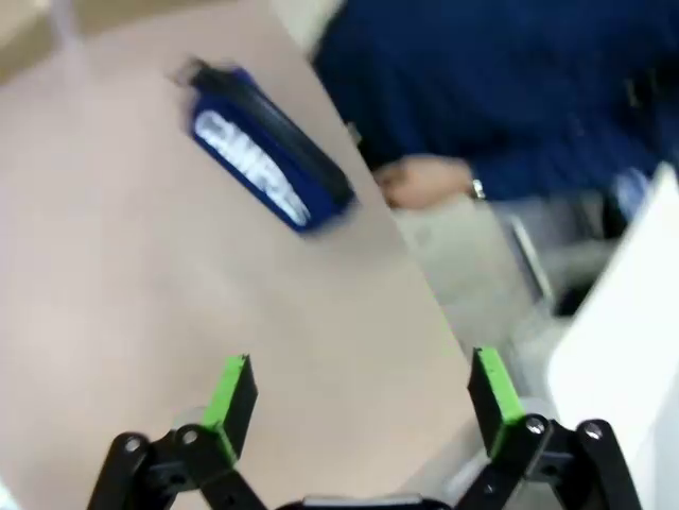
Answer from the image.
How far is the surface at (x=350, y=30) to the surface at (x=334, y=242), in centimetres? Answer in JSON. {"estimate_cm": 28.0}
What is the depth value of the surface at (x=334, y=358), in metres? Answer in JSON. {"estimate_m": 0.439}
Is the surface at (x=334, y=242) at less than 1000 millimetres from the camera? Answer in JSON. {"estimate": true}
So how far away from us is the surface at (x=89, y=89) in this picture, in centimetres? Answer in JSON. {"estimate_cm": 35.5}
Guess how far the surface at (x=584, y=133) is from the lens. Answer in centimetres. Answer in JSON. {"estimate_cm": 40.4}
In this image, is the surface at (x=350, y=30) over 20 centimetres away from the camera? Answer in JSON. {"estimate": true}
